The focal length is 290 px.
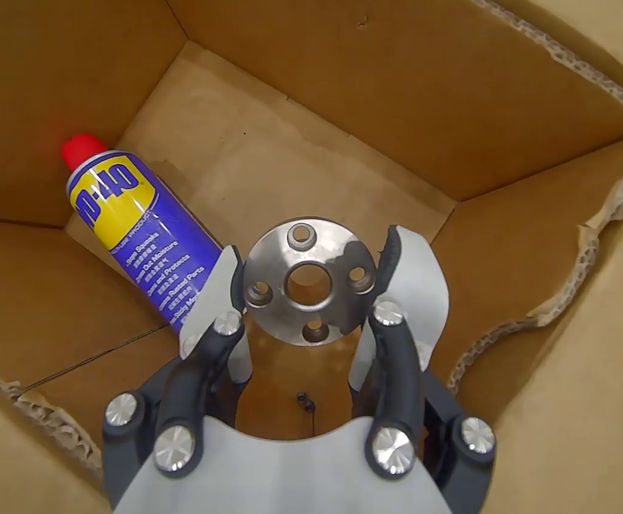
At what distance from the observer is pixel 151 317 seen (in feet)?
0.722

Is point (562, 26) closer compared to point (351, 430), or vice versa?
point (351, 430)

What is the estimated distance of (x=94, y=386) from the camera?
0.134m

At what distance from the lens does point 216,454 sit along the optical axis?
0.188 feet

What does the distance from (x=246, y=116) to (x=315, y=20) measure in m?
0.117

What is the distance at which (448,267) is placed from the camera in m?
0.191

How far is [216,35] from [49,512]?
31.2 cm

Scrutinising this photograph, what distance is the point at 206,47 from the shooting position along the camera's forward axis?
0.826 ft

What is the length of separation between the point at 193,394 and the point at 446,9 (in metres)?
0.159

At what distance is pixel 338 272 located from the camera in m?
0.115

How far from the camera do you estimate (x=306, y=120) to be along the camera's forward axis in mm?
250

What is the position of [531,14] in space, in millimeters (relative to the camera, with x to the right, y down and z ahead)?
(78, -85, 95)

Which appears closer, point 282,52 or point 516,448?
point 516,448

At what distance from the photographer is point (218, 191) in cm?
25.1

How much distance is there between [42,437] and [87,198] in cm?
15.3

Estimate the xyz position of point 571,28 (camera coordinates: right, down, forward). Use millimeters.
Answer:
(91, -79, 92)

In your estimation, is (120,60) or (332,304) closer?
(332,304)

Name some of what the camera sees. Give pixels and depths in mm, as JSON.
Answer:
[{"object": "metal flange", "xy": [282, 252], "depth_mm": 113}]
